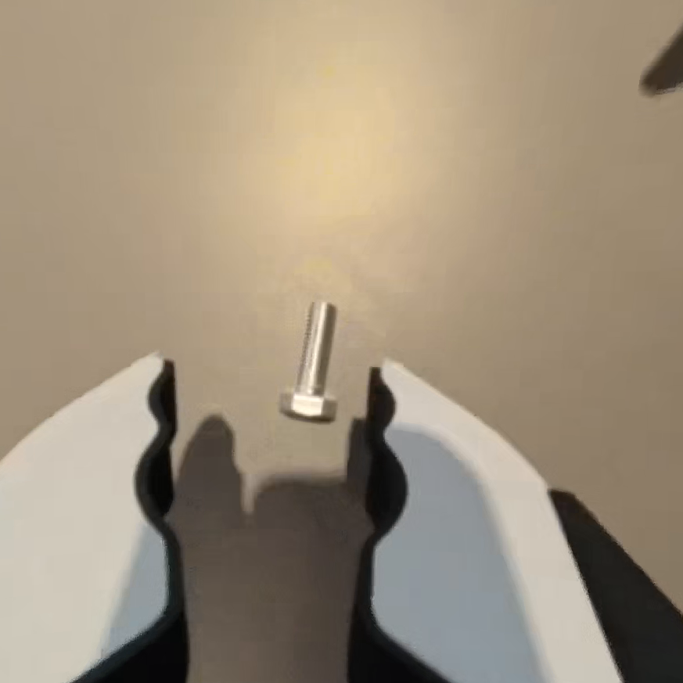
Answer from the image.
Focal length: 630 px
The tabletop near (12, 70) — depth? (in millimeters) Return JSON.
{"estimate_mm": 215}
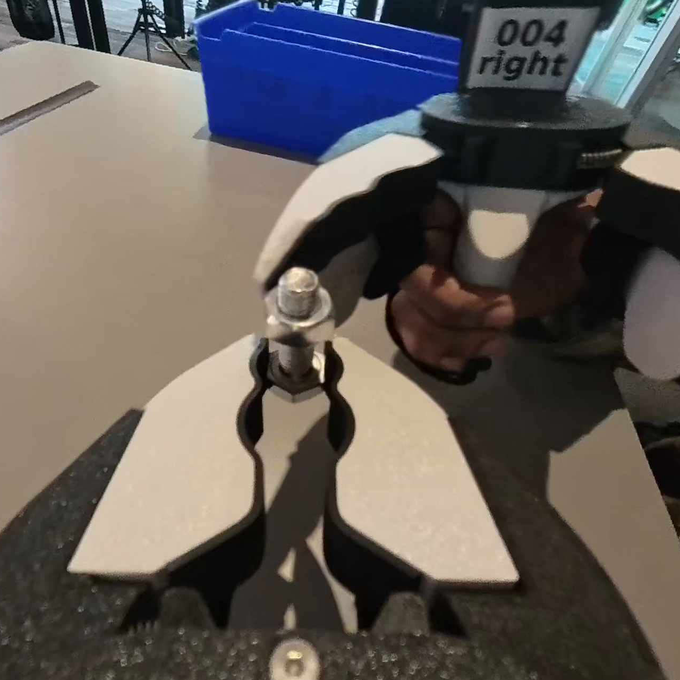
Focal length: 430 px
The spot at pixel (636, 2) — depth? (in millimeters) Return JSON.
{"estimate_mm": 4161}
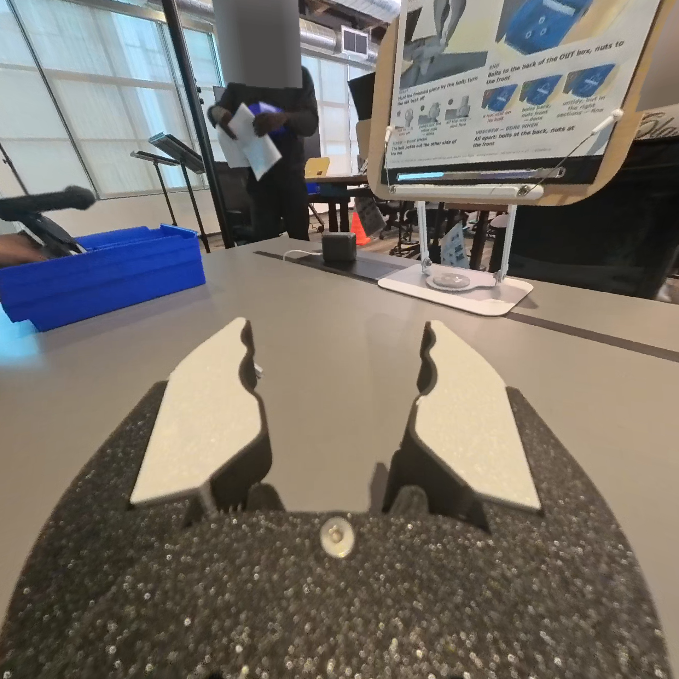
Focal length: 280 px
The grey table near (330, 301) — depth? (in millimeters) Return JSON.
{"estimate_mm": 481}
